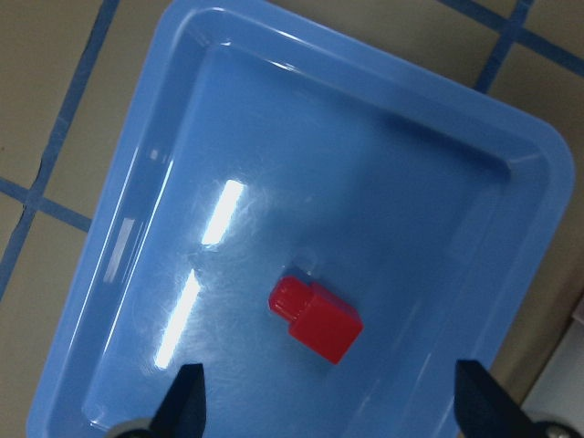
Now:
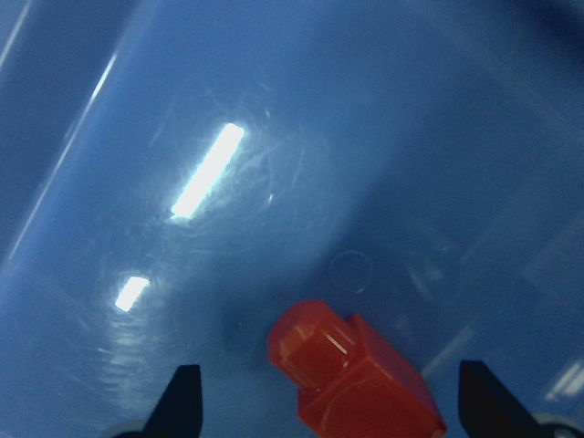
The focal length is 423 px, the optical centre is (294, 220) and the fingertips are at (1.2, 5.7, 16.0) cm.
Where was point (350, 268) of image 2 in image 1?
[306, 258]
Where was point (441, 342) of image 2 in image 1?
[367, 285]
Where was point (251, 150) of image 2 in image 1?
[241, 205]
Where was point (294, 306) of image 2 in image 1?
[279, 283]
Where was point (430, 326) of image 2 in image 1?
[357, 280]
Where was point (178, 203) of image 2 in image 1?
[209, 239]
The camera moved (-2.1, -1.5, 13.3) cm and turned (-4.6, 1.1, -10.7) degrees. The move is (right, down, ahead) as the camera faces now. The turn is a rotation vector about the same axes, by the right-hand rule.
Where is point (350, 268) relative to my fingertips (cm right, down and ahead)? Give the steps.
Same point in image 1: (306, 258)
Lens distortion: small
Without the rotation = (306, 258) rotated by (4.6, -1.1, 10.7) degrees = (294, 225)
Shift in x = 294 - 350 = -56 px
Pixels from centre = 294 - 294 = 0 px
Depth = (focal length · move right - pixels from centre · move ahead) / shift = (423 · (-2.1) - 0 · 13.3) / (-56) = (-888.3 - 0) / (-56) = -888.3 / (-56) = 15.9 cm
Right of the camera = (x - centre x) · depth / focal length = (350 - 294) · 15.9 / 423 = 2.1 cm
Down from the camera = (y - centre y) · depth / focal length = (268 - 220) · 15.9 / 423 = 1.8 cm
Offset = (right, down, depth) - fingertips = (2.1, 1.8, 15.9) - (1.2, 5.7, 16.0) = (0.9, -3.9, -0.1) cm
Is that point where the fingertips would close? no
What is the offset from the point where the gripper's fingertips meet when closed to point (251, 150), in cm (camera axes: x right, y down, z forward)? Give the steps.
Same point in image 1: (241, 205)
Lens distortion: small, but the parallax is too slight for a reliable depth
Estimated depth ≈ 14.5 cm
Right of the camera = (x - centre x) · depth / focal length = (251 - 294) · 14.5 / 423 = -1.5 cm
Down from the camera = (y - centre y) · depth / focal length = (150 - 220) · 14.5 / 423 = -2.4 cm
Offset = (right, down, depth) - fingertips = (-1.5, -2.4, 14.5) - (1.2, 5.7, 16.0) = (-2.7, -8.1, -1.5) cm
Is that point where the fingertips would close? no
